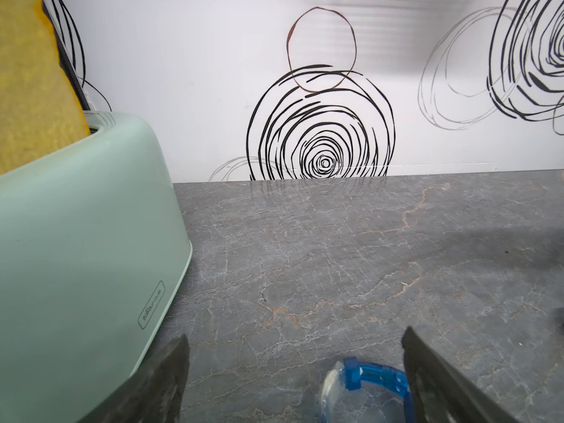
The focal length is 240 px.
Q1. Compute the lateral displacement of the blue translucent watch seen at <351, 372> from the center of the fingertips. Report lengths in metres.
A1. 0.045 metres right.

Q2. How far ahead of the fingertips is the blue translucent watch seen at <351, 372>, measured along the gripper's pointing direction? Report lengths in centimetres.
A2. About 5.0 centimetres.

